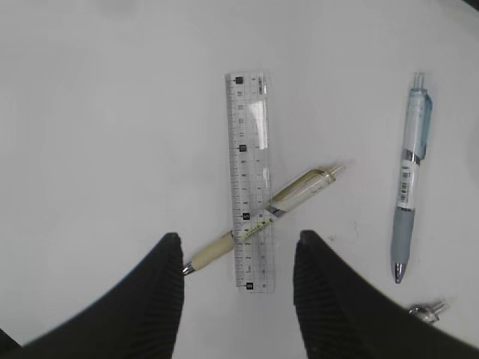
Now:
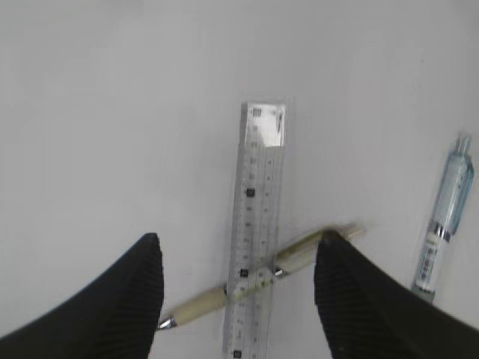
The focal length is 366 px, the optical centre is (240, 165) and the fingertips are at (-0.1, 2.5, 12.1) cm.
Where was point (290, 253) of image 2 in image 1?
[284, 194]
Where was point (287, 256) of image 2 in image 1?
[282, 198]
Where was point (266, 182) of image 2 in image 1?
[255, 137]
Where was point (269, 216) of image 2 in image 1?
[261, 165]
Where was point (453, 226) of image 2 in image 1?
[421, 150]
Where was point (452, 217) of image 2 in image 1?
[419, 142]
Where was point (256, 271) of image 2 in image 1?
[256, 213]
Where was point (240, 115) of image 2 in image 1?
[225, 84]
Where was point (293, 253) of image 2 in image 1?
[286, 194]
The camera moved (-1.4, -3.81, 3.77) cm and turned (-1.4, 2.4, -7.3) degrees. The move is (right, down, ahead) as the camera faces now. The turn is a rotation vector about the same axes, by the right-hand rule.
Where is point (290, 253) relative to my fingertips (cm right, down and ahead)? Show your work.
Same point in image 1: (284, 194)
Lens distortion: small
Without the rotation = (284, 194) rotated by (1.4, -2.4, 7.3) degrees = (265, 189)
Disparity in y = 189 - 253 = -64 px
Pixels from centre = 189 - 165 = 24 px
Depth = (focal length * move down - pixels from centre * move ahead) / disparity = (366 * (-3.81) - 24 * 3.77) / (-64) = (-1394.46 - 90.48) / (-64) = -1484.94 / (-64) = 23.2 cm
Right of the camera = (x - centre x) * depth / focal length = (290 - 240) * 23.2 / 366 = 3.2 cm
Down from the camera = (y - centre y) * depth / focal length = (253 - 165) * 23.2 / 366 = 5.6 cm
From the fingertips = (right, down, depth) - fingertips = (3.2, 5.6, 23.2) - (-0.1, 2.5, 12.1) = (3.3, 3.1, 11.1) cm
Between the fingers? no
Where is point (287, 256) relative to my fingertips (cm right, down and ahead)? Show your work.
Same point in image 1: (282, 198)
Lens distortion: small
Without the rotation = (282, 198) rotated by (1.4, -2.4, 7.3) degrees = (263, 193)
Disparity in y = 193 - 256 = -63 px
Pixels from centre = 193 - 165 = 28 px
Depth = (focal length * move down - pixels from centre * move ahead) / disparity = (366 * (-3.81) - 28 * 3.77) / (-63) = (-1394.46 - 105.56) / (-63) = -1500.02 / (-63) = 23.8 cm
Right of the camera = (x - centre x) * depth / focal length = (287 - 240) * 23.8 / 366 = 3.1 cm
Down from the camera = (y - centre y) * depth / focal length = (256 - 165) * 23.8 / 366 = 5.9 cm
From the fingertips = (right, down, depth) - fingertips = (3.1, 5.9, 23.8) - (-0.1, 2.5, 12.1) = (3.2, 3.4, 11.7) cm
Between the fingers? no
